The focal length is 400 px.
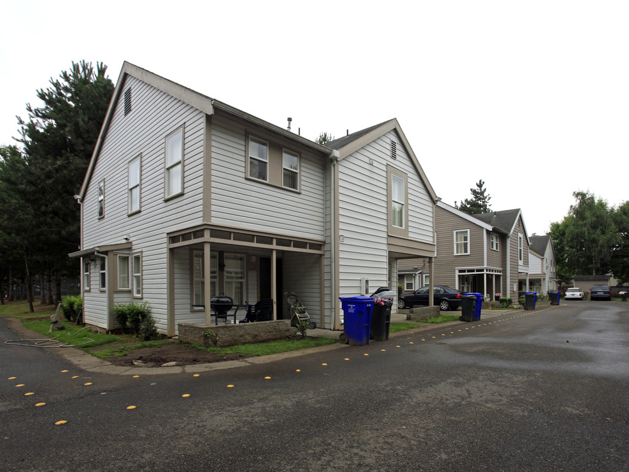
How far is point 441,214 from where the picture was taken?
1234 inches

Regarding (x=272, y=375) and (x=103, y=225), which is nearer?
(x=272, y=375)

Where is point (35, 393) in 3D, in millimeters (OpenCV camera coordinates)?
(-4141, 2336, 5995)

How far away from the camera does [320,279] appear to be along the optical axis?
42.7 feet

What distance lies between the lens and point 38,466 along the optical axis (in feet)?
11.7

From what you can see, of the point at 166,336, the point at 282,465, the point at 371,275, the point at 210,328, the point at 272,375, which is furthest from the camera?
the point at 371,275

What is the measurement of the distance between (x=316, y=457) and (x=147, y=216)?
35.6 feet

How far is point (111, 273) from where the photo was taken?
42.9ft

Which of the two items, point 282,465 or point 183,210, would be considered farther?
point 183,210

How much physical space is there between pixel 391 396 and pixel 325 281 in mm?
7465

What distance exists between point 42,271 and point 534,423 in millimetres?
34522

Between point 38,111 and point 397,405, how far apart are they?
27.0 meters

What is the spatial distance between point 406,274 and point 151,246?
894 inches

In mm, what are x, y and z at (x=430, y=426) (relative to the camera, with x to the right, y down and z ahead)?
(1294, 2116, 4442)

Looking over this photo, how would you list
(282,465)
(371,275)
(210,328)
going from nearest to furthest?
(282,465) → (210,328) → (371,275)

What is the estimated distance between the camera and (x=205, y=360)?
8175 millimetres

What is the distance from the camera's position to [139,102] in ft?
44.9

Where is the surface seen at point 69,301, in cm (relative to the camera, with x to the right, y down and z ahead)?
(-1041, 277, 1719)

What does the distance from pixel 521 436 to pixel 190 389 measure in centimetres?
446

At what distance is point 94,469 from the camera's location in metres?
3.50

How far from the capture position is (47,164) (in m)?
21.9

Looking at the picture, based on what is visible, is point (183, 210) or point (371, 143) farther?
point (371, 143)

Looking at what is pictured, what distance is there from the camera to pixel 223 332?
9.47 metres
